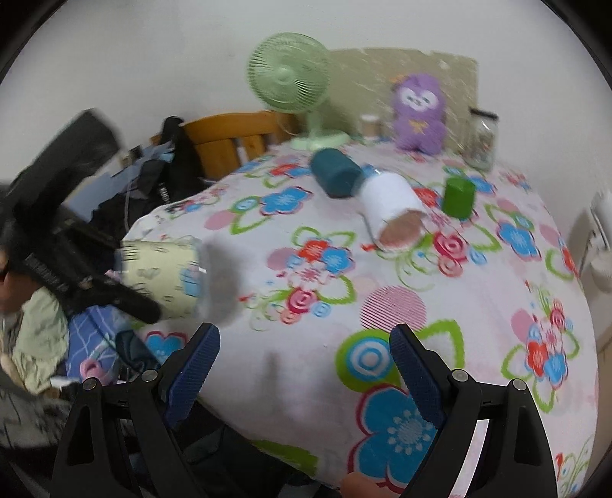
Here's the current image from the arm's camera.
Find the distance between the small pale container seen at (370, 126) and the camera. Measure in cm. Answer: Around 56.1 cm
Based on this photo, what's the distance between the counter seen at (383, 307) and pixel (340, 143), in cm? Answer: Around 51.6 cm
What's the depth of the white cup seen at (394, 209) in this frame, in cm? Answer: Around 21.1 cm
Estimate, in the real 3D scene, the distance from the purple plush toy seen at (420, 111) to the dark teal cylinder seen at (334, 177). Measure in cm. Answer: Around 34.4 cm
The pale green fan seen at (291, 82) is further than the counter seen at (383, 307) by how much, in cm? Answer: Around 22.1 cm
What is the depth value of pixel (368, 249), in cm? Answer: Around 25.7 cm
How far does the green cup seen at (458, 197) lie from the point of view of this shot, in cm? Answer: Around 26.0 cm
